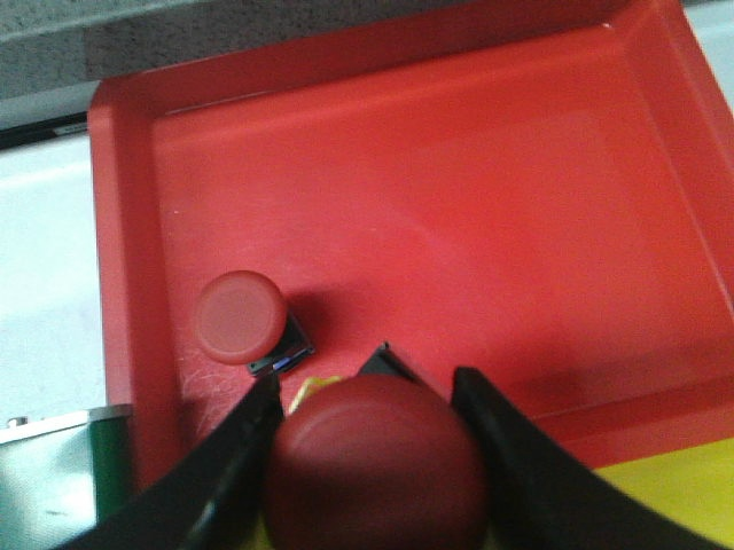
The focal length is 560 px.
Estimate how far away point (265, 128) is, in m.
0.325
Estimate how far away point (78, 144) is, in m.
0.334
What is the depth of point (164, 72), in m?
0.295
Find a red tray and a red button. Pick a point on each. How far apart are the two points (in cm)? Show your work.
Red tray: at (487, 183), depth ≈ 30.7 cm
Red button: at (241, 320), depth ≈ 21.9 cm
Gap in the image plane ≈ 13.2 cm
Depth gap = 30.7 − 21.9 = 8.8 cm
Straight-line distance = √(gap in the image plane² + depth gap²) = √(13.2² + 8.8²) = 15.9 cm
